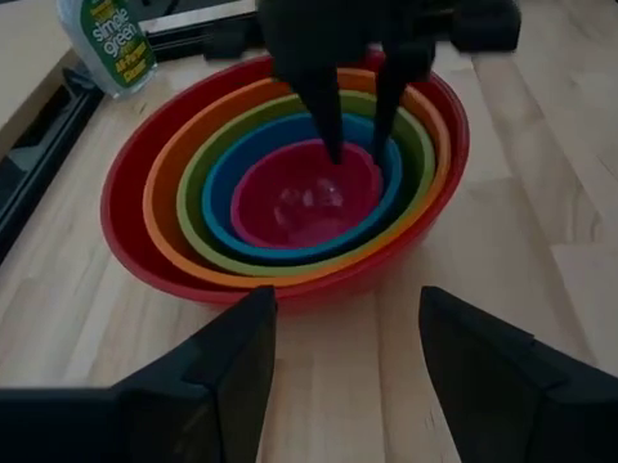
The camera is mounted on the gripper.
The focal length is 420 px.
Work out which of pixel [116, 70] and pixel [473, 76] is closer to the camera.
Answer:
pixel [473, 76]
Work out which of pixel [371, 111] and pixel [505, 332] is closer to the camera.
Answer:
pixel [505, 332]
Work out which of pixel [79, 185] and pixel [130, 198] is closer to the camera.
Answer:
pixel [130, 198]
does the camera sit more than 100 cm from pixel [594, 19]
Answer:
no
Can you estimate how far pixel [371, 111] is from pixel [116, 70] in centimetres?
Answer:
44.6
